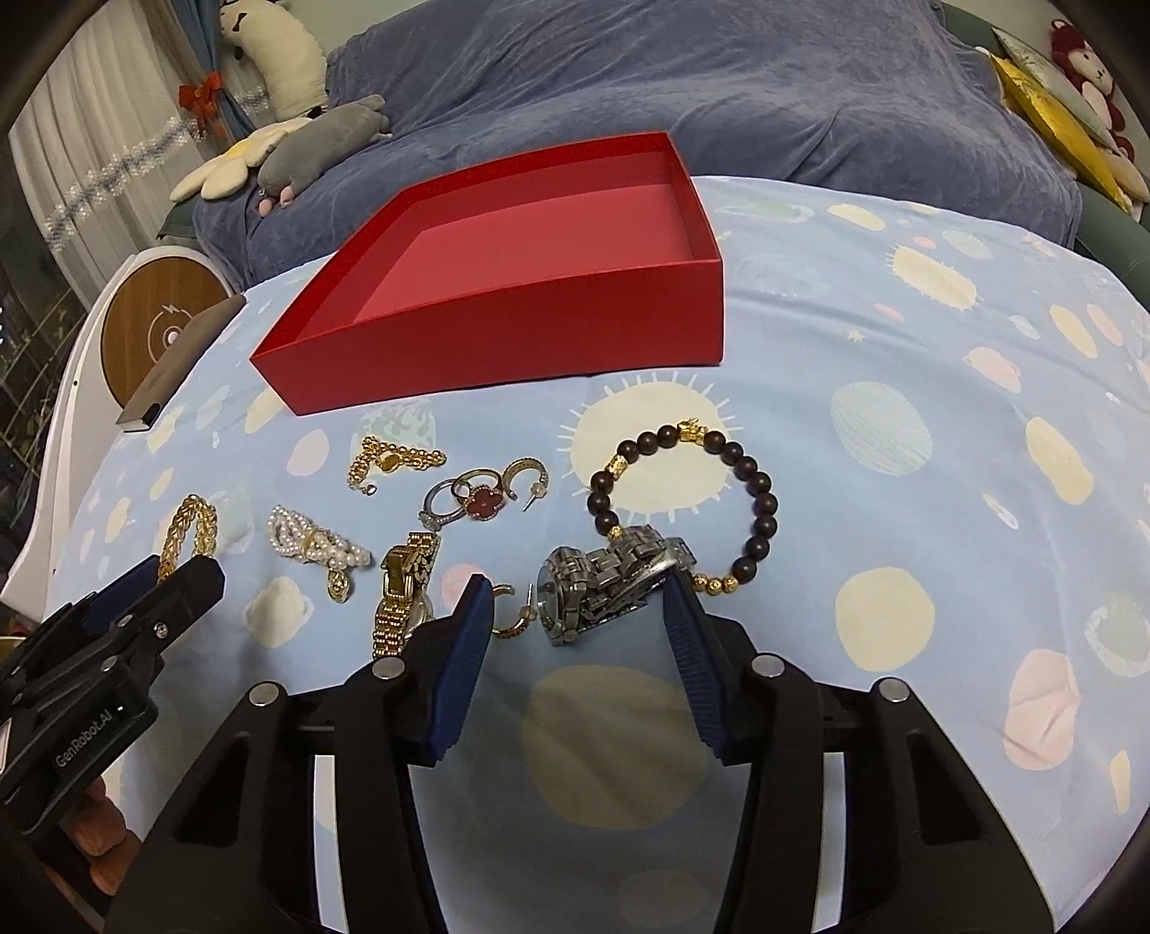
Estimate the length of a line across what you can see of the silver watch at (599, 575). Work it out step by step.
Actual span: about 4.7 cm
Endpoints: (537, 608), (676, 537)
Span in pixels = sqrt((676 - 537)^2 + (608 - 537)^2) = 156 px
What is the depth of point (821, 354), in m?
0.170
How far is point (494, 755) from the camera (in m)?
0.108
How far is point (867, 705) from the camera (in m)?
0.062
